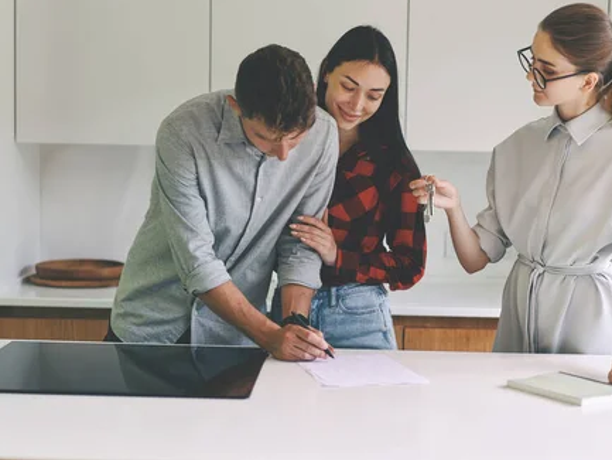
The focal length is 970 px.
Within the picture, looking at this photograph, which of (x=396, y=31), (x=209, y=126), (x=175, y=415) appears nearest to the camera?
(x=175, y=415)

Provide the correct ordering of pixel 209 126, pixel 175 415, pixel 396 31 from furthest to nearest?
pixel 396 31
pixel 209 126
pixel 175 415

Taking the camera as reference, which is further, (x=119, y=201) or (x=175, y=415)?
(x=119, y=201)

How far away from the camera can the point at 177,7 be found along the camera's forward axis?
3343 millimetres

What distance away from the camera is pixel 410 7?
3316 millimetres

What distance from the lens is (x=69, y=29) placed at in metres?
3.37

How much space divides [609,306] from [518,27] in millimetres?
1463

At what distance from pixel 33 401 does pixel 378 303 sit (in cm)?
92

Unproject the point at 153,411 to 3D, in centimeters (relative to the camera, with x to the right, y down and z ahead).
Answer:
(-25, 30, 160)

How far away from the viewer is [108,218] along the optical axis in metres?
3.81

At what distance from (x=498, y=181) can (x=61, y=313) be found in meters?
1.66

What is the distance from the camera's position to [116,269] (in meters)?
3.45

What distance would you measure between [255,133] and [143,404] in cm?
58

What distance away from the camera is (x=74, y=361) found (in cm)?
195

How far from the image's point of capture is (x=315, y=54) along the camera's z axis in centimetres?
333

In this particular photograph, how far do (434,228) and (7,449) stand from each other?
8.62 feet

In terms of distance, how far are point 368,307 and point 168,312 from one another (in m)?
0.47

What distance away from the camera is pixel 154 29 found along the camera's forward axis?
335cm

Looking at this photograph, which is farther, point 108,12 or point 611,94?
point 108,12

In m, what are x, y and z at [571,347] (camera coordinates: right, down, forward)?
(0.60, 0.27, 2.18)

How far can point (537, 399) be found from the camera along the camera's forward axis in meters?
1.72

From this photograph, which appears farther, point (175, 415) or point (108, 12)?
point (108, 12)

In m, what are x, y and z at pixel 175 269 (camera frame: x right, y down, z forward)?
(-0.29, 0.09, 2.14)
